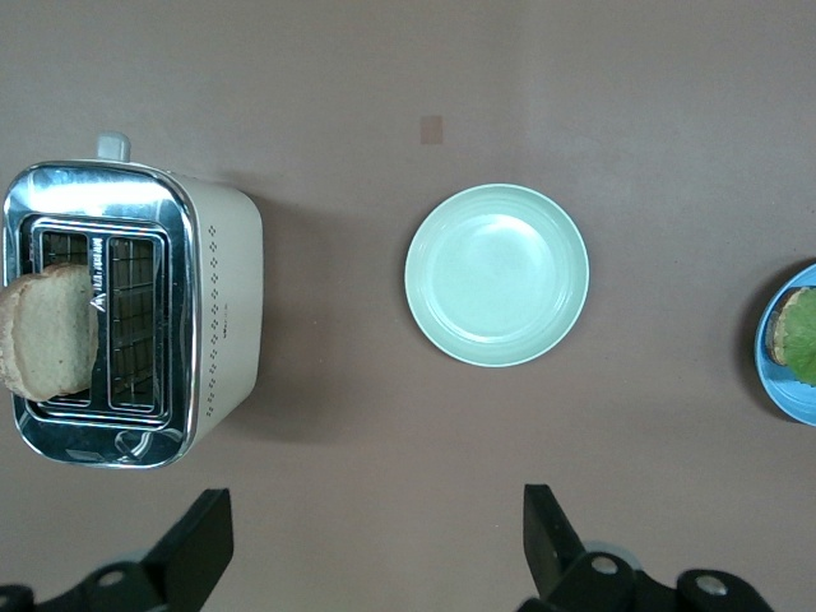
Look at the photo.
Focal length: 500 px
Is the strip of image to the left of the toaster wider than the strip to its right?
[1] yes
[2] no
2
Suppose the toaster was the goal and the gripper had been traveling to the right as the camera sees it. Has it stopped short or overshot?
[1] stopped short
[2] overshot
2
